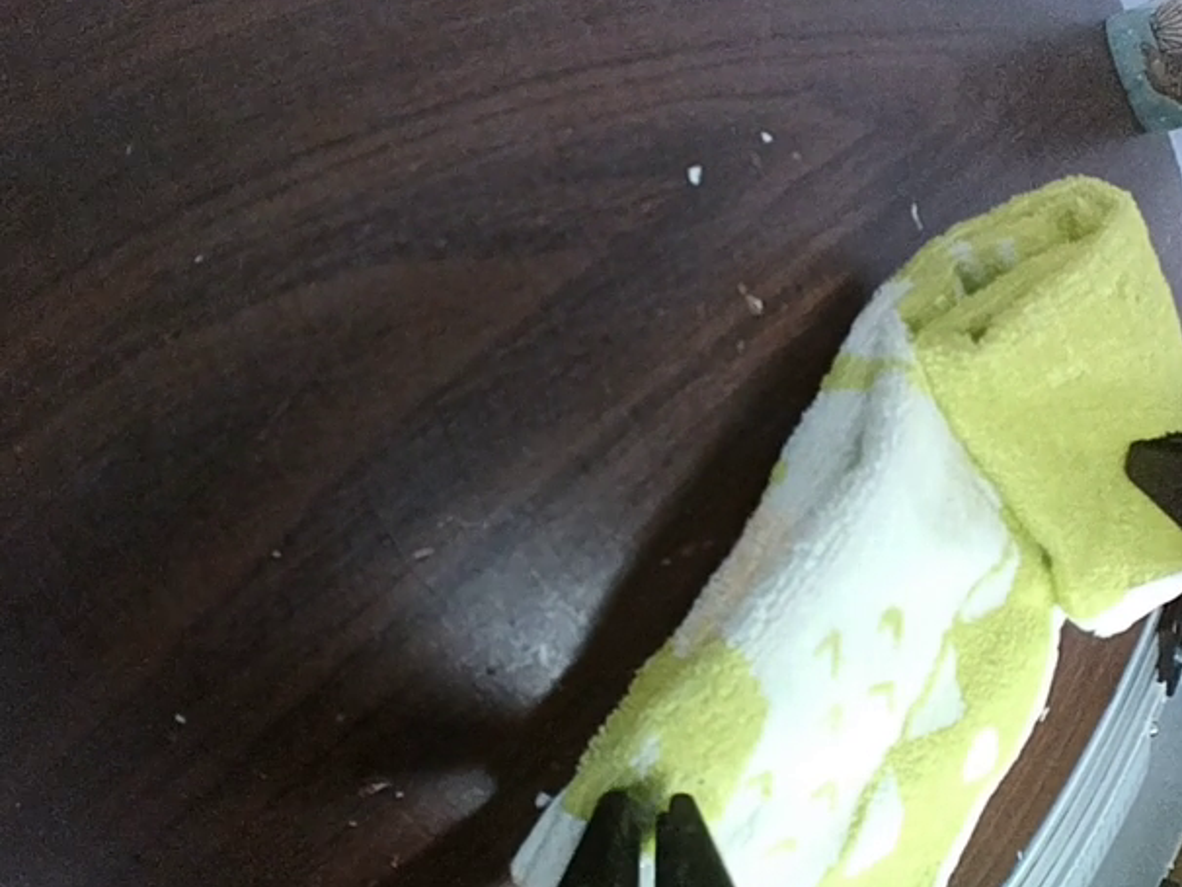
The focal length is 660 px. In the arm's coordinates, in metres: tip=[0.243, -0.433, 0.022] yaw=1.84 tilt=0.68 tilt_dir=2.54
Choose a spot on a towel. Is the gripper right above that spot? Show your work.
Towel: pixel (843, 700)
Spot straight below the gripper: (648, 821)
Offset right in the picture ≈ 0.040 m
Offset up in the picture ≈ 0.014 m
Picture right, in the arm's axes = (cos(yaw), sin(yaw)) = (cos(1.84), sin(1.84)) = (-0.266, 0.964)
Picture up, in the arm's axes = (-sin(yaw), cos(yaw)) = (-0.964, -0.266)
Move = offset right × picture right + offset up × picture up = 0.040 × (-0.266, 0.964) + 0.014 × (-0.964, -0.266) = (-0.024, 0.035) m
New position = tip + move = (0.243, -0.433) + (-0.024, 0.035) = (0.219, -0.398) m
Distance to move = √((-0.024)² + 0.035²) = 0.042 m
Lined up (within 0.02 m)? 0.042 ≥ 0.02, so no
